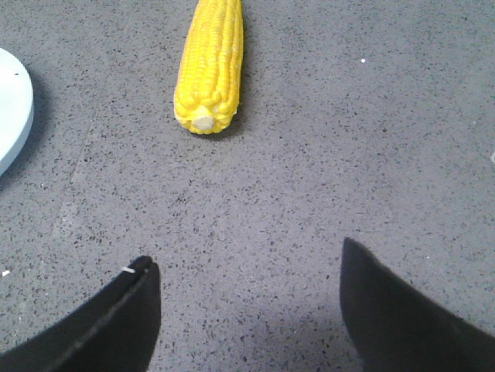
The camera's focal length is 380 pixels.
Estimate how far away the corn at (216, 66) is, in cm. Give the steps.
Real size ~ 4.5 cm
Edge pixels: (180, 63), (240, 68)
Apparent size = sqrt((240 - 180)**2 + (68 - 63)**2) = 60 px
Depth = focal length * real size / apparent size = 380 * 4.5 / 60 = 28.5 cm
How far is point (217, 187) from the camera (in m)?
0.278
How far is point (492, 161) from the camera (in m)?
0.288
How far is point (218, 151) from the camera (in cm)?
29.5
